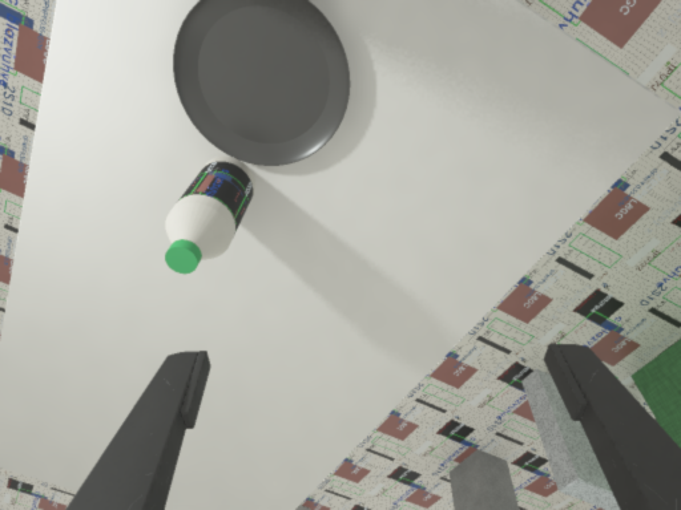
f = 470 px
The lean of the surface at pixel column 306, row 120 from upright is 89 deg.
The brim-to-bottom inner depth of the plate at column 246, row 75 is 1.2 cm.
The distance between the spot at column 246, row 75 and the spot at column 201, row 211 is 15.8 cm.
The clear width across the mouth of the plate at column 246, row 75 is 18.1 cm.
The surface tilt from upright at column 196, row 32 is 63 deg.
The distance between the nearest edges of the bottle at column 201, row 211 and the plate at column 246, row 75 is 0.8 cm.
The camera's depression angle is 56 deg.
